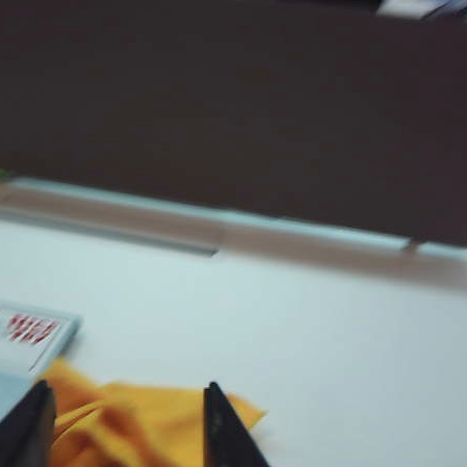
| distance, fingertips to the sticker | 40 cm |
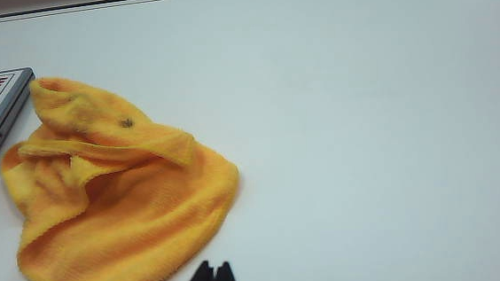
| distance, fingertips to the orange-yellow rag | 19 cm |
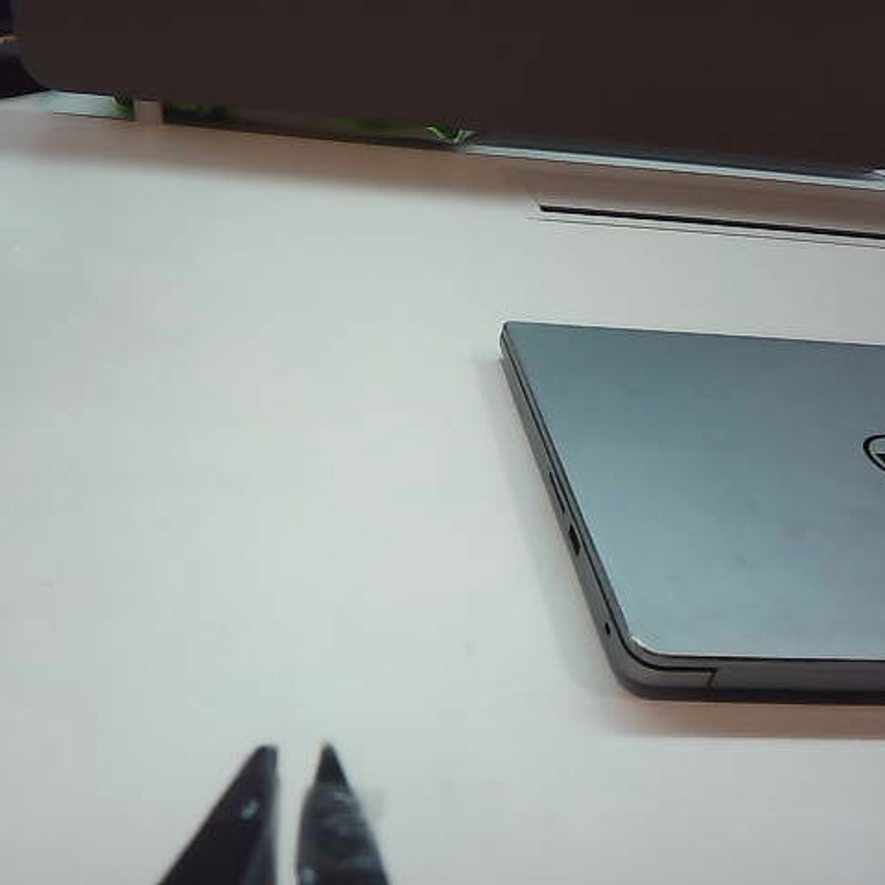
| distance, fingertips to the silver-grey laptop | 29 cm |
